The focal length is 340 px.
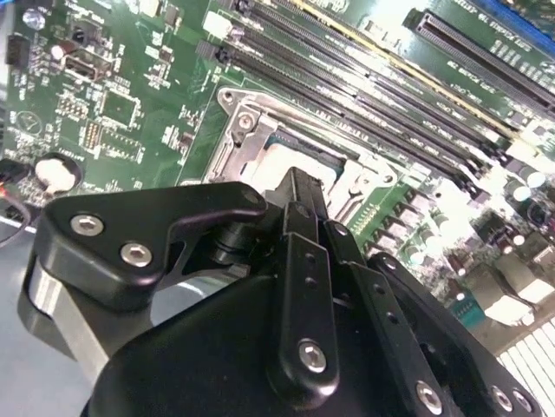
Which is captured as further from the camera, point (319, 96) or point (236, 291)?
point (319, 96)

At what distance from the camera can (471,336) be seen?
9.6 cm

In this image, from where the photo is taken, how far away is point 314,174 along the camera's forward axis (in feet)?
0.59

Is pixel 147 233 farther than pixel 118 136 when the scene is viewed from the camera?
No

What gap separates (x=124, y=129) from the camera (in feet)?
0.57

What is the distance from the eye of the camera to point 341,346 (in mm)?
78

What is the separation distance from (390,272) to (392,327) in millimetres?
36

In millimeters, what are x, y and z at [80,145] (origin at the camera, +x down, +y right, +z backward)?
(-32, -104, -180)

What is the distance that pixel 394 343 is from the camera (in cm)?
7.4

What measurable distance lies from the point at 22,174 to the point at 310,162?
155mm

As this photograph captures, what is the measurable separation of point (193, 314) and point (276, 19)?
12.7cm

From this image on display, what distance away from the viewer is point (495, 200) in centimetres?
19.6

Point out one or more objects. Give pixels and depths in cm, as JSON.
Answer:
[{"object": "cpu", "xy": [270, 163], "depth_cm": 17.7}]

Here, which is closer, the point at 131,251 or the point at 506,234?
the point at 131,251

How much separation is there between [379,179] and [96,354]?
0.520 feet

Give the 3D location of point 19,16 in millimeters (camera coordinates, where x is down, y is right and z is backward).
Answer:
(-82, -111, -147)

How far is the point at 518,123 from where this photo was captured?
0.17 metres

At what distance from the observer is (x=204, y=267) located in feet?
0.34
